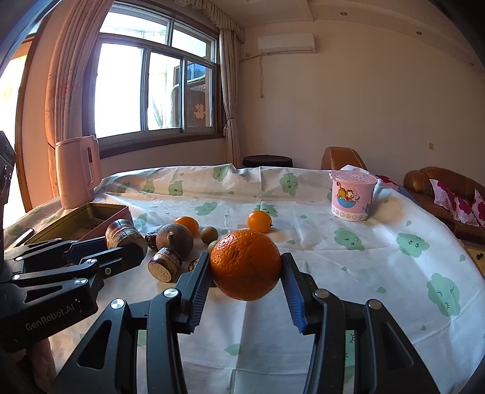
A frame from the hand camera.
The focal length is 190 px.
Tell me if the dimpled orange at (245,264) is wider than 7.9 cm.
no
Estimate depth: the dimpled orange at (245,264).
approximately 9.9 cm
